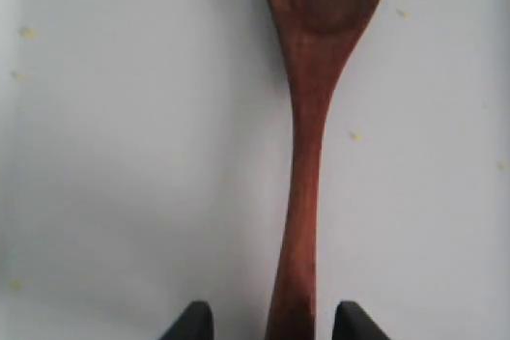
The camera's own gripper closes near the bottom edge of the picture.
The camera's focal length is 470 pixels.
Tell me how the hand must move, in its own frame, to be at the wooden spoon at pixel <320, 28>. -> right: 14 mm; up: 72 mm; forward: 51 mm
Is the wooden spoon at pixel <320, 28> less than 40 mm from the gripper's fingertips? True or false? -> false
